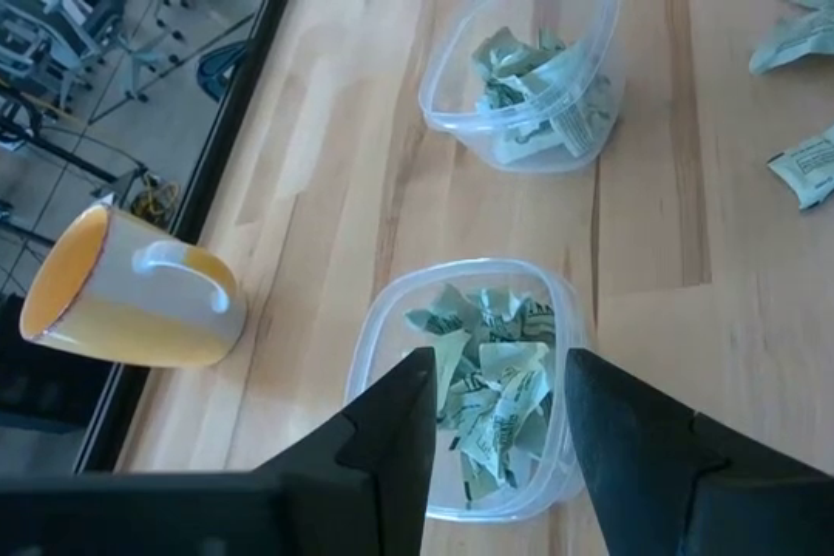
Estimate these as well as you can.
Which way must you shift to be aligned with the orange cup at pixel (128, 294): left or right?
Left.
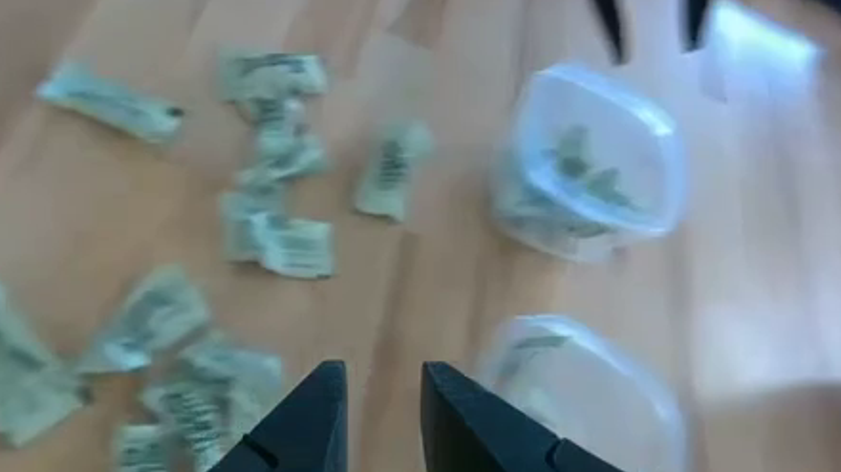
Which way must you shift to be aligned with the loose sachets at pixel (161, 331): left or right?
Left.
